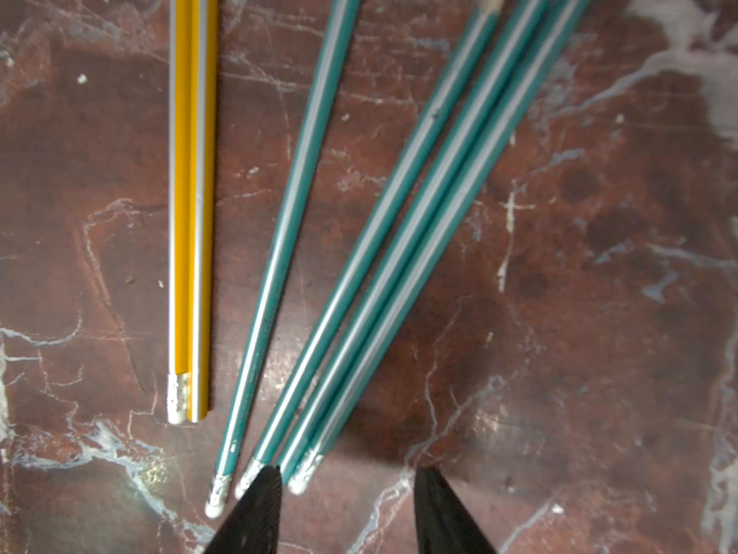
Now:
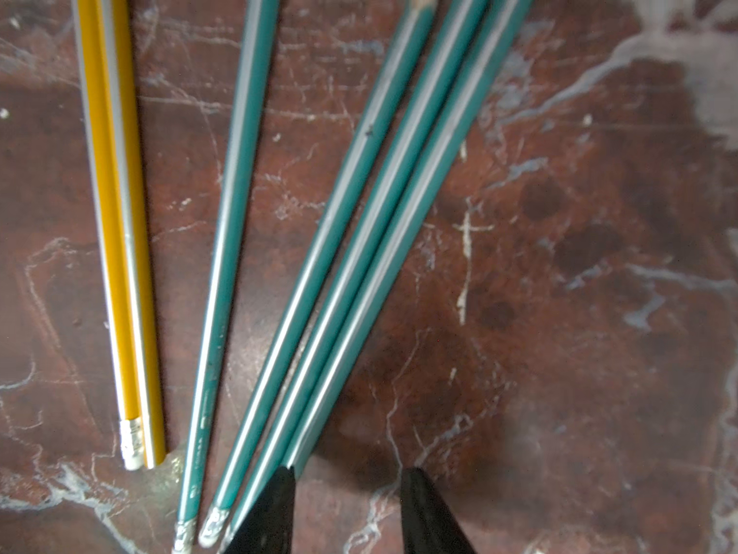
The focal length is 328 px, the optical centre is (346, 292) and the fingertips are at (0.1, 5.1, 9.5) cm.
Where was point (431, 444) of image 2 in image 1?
[465, 403]
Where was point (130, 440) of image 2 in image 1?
[176, 395]
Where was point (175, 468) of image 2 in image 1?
[216, 424]
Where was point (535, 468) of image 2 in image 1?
[558, 425]
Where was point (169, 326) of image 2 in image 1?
[223, 286]
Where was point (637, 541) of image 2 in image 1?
[645, 494]
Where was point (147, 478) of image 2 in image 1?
[185, 436]
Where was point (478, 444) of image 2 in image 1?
[508, 403]
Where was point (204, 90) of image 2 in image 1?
[282, 70]
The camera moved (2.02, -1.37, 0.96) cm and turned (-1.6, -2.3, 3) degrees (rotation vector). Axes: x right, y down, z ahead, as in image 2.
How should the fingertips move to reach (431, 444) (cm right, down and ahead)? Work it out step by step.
Same point in image 1: (465, 403)
Lens distortion: small
Corrected for the turn = (465, 403) rotated by (1.6, 2.3, -3) degrees = (484, 388)
Disparity in y = 388 − 444 = -56 px
Pixels from centre = 388 − 292 = 96 px
Depth = (focal length × move down − pixels from centre × move ahead) ÷ disparity = (328 × (-1.37) − 96 × 0.96) ÷ (-56) = (-449.36 − 92.16) ÷ (-56) = -541.52 ÷ (-56) = 9.7 cm
Right of the camera ≈ 2.5 cm
Down from the camera ≈ 4.2 cm
Offset = (right, down, depth) − fingertips = (2.5, 4.2, 9.7) − (0.1, 5.1, 9.5) = (2.4, -0.9, 0.2) cm
Would closing now pinch that exact spot? maybe
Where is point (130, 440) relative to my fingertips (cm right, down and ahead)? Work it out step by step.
Same point in image 1: (176, 395)
Lens distortion: small
Corrected for the turn = (176, 395) rotated by (1.6, 2.3, -3) degrees = (199, 391)
Disparity in x = 199 − 130 = 69 px
Pixels from centre = 199 − 346 = -147 px
Depth = (focal length × move right − pixels from centre × move ahead) ÷ disparity = (328 × 2.02 − (-147) × 0.96) ÷ 69 = (662.56 − (-141.12)) ÷ 69 = 803.68 ÷ 69 = 11.6 cm
Right of the camera ≈ -7.6 cm
Down from the camera ≈ 4.9 cm
Offset = (right, down, depth) − fingertips = (-7.6, 4.9, 11.6) − (0.1, 5.1, 9.5) = (-7.7, -0.2, 2.1) cm
Would closing now pinch that exact spot? no
